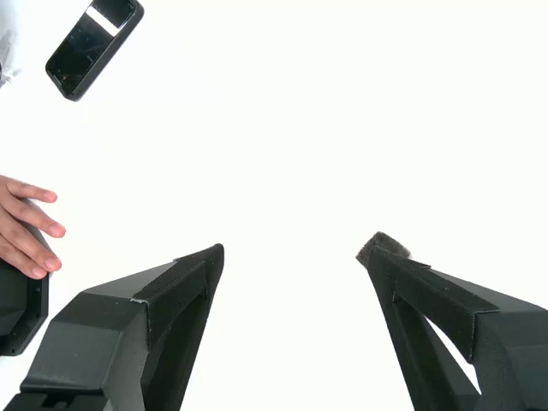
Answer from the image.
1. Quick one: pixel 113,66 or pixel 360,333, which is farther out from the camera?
Pixel 113,66.
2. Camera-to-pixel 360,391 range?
11.8 inches.
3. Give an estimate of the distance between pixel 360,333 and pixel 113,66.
15.6 inches.
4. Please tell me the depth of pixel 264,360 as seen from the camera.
12.9 inches.
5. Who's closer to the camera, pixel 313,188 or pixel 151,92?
Pixel 313,188.
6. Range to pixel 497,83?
11.8 inches.
